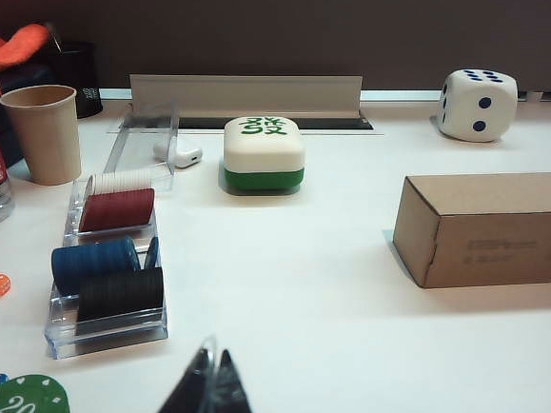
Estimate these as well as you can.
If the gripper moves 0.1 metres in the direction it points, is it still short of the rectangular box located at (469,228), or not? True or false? true
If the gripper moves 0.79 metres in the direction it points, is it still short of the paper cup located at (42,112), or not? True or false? false
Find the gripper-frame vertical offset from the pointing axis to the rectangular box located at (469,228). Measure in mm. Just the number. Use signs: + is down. 95
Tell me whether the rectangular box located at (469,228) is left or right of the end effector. right
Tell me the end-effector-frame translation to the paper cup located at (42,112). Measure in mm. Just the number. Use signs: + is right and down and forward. [-207, 60, 355]
